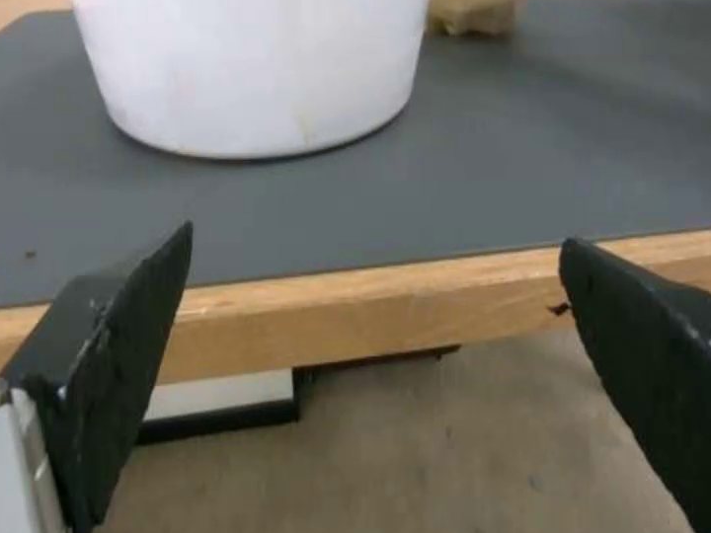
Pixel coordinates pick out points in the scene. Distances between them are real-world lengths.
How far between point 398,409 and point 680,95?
0.931 meters

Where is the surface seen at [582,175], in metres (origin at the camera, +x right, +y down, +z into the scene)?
(0.116, -0.035, 0.248)

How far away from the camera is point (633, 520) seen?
1011 millimetres

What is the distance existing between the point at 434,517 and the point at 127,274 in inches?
39.38

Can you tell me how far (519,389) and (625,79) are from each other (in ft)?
3.221

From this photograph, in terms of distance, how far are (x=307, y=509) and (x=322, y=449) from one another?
124mm

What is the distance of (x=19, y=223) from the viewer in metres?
0.205

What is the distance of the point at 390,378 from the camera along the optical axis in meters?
1.254

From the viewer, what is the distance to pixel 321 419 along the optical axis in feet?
3.804

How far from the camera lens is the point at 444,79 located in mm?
342

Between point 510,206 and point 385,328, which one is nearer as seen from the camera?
point 385,328

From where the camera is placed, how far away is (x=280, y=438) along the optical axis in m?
1.118

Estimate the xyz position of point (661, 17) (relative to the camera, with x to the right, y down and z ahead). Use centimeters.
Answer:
(30.1, -18.4, 47.5)

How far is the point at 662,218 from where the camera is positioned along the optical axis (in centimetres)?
22.3

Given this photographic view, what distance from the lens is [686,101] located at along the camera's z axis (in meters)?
0.319

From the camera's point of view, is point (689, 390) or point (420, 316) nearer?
point (689, 390)

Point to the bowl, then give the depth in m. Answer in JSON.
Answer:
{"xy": [249, 16], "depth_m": 0.213}
